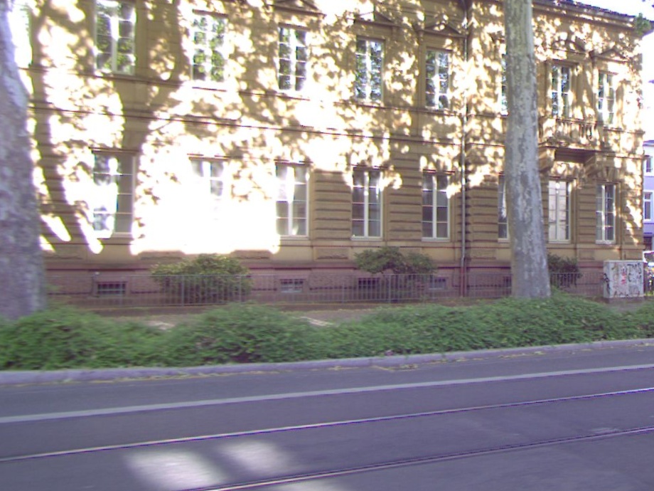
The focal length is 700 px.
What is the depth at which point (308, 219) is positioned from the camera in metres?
22.7

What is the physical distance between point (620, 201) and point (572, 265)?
203 inches

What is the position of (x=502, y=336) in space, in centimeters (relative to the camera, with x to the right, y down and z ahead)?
(295, 149, 1150)

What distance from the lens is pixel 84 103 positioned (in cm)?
2060

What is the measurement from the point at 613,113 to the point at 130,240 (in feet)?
58.1

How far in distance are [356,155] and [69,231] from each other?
843cm

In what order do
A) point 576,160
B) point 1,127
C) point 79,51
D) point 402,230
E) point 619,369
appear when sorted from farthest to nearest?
point 576,160 > point 402,230 > point 79,51 > point 1,127 > point 619,369

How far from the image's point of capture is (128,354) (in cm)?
989

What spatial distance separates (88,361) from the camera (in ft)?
31.7

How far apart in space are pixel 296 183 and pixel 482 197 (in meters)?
6.83

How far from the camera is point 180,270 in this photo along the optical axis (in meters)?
18.7

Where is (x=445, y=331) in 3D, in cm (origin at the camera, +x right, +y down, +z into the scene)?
(193, 135, 1128)

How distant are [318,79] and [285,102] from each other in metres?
1.28

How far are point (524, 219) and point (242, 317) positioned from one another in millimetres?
5745

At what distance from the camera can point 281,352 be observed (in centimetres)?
1027

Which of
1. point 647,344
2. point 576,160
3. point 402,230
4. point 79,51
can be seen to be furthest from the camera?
point 576,160

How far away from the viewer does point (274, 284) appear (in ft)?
73.0

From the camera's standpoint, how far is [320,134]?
2268cm

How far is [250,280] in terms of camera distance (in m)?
21.9

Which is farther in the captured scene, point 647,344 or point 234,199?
point 234,199

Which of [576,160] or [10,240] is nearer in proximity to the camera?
[10,240]

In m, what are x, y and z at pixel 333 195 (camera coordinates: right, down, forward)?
(0.25, -1.54, 22.71)

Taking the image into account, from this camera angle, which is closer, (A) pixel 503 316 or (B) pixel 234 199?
(A) pixel 503 316
